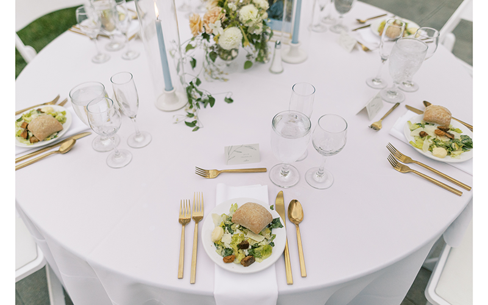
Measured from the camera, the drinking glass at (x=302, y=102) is 0.93 m away.
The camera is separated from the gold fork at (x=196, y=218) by 0.81 m.
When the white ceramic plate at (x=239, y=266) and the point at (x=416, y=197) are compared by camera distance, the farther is the point at (x=416, y=197).
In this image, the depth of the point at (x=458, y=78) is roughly 1.20 m.
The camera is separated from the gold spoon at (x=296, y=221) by 0.80 m.
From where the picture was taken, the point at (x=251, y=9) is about 1.10 m away.
